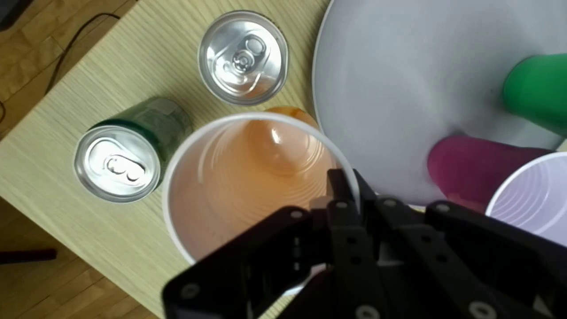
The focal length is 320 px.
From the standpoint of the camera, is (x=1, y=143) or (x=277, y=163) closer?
(x=277, y=163)

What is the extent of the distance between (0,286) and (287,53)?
5.028 ft

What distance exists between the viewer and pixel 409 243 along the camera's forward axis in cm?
9.7

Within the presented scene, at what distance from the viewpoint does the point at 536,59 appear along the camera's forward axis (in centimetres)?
28.9

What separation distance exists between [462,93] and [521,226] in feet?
0.42

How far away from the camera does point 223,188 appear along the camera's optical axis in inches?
8.38

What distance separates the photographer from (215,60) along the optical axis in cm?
19.9

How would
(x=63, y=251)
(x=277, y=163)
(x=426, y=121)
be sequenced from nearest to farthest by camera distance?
(x=277, y=163) → (x=426, y=121) → (x=63, y=251)

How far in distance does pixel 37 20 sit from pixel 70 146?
896 millimetres

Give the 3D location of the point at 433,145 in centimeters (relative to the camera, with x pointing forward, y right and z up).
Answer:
(32.6, 14.7, 1.4)

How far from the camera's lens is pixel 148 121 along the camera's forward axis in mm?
232

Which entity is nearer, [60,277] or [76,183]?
[76,183]

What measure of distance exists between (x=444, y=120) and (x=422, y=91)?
0.04m

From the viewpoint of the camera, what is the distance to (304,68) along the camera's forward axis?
29.8 cm

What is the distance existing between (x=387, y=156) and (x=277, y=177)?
12.9 cm

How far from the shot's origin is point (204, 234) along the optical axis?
7.11 inches

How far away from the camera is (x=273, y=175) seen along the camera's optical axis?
0.849 ft

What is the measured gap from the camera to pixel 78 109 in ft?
0.99

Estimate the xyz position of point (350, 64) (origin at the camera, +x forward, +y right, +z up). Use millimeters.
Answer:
(296, 59, 87)

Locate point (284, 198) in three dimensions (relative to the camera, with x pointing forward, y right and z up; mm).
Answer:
(241, -1, -29)

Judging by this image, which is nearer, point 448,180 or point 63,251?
point 448,180

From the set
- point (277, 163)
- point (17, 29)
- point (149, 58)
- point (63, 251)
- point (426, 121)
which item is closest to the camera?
point (277, 163)

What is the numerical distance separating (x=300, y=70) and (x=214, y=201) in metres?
0.16
